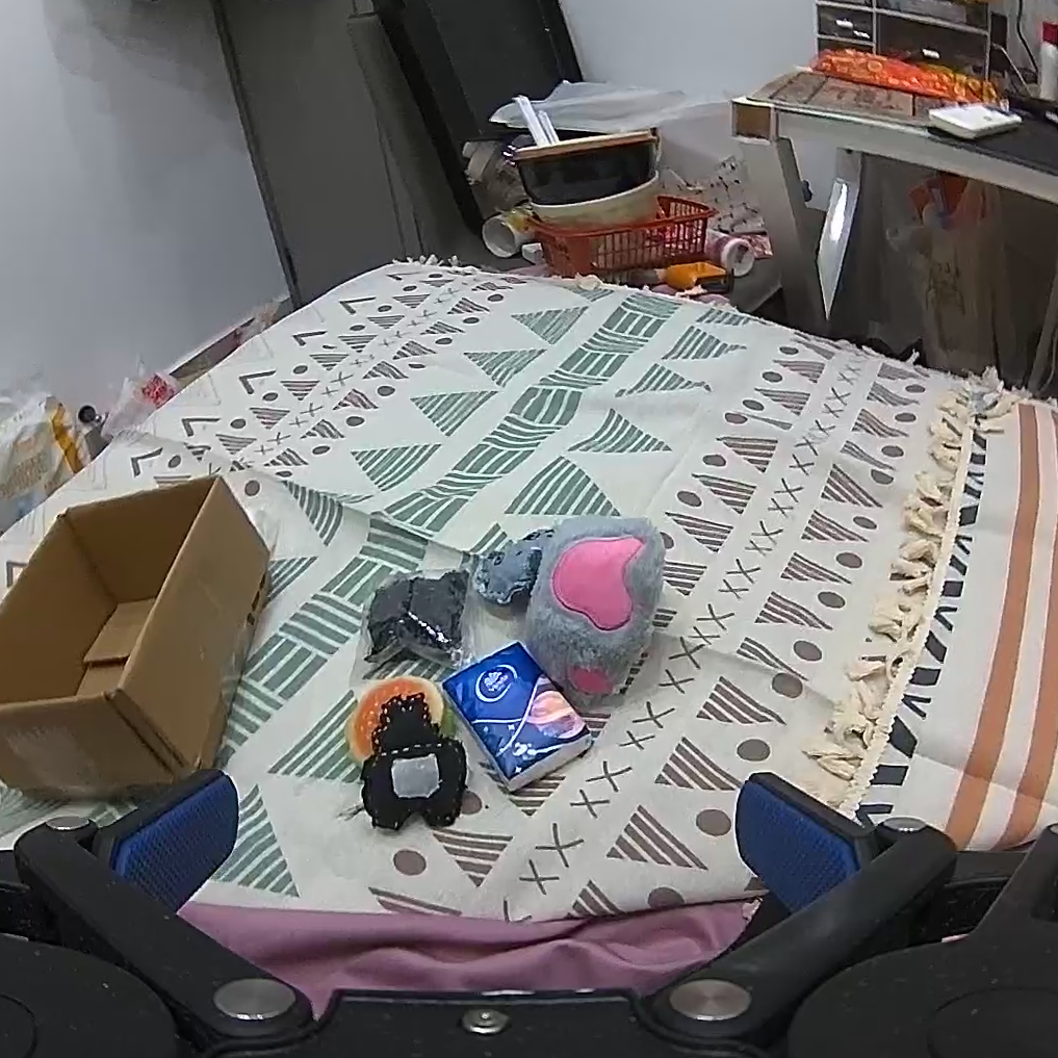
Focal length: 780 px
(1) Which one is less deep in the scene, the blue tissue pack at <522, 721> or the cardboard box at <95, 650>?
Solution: the blue tissue pack
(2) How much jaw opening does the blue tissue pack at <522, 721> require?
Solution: about 53 mm
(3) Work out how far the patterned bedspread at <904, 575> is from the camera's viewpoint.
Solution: about 458 mm
